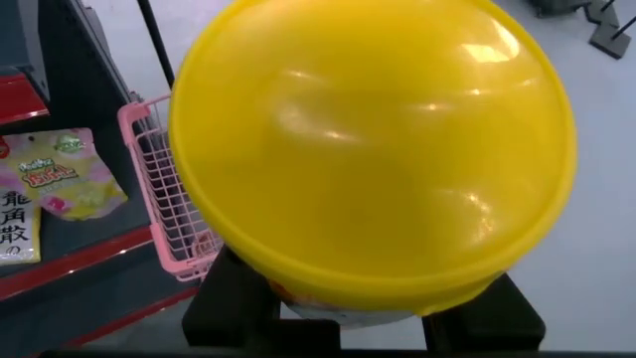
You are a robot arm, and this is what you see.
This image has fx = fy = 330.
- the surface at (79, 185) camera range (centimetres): 58.8
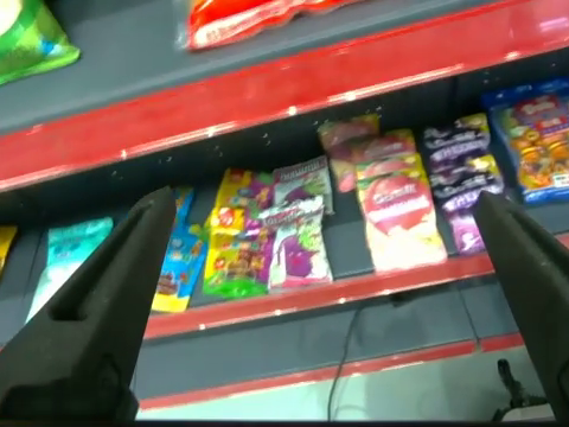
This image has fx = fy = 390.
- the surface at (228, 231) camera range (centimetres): 67.4
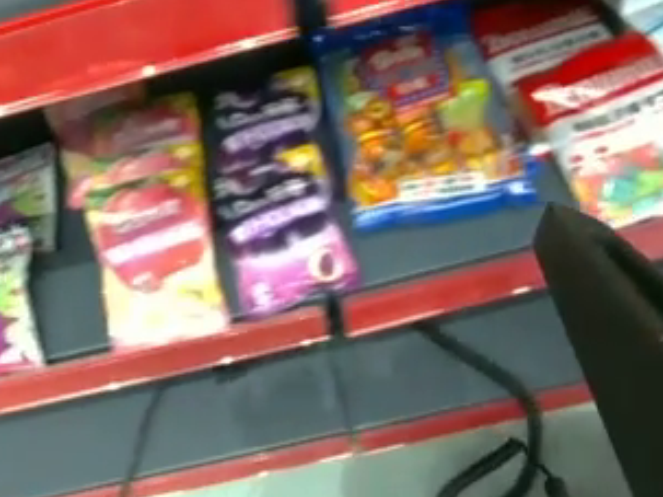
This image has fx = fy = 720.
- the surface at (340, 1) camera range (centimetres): 31.8
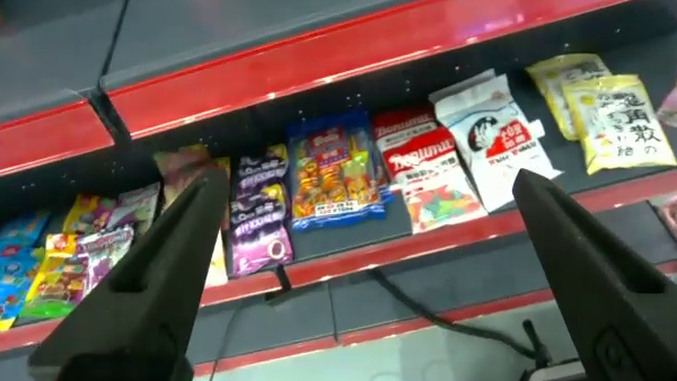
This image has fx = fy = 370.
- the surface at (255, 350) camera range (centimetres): 95.3
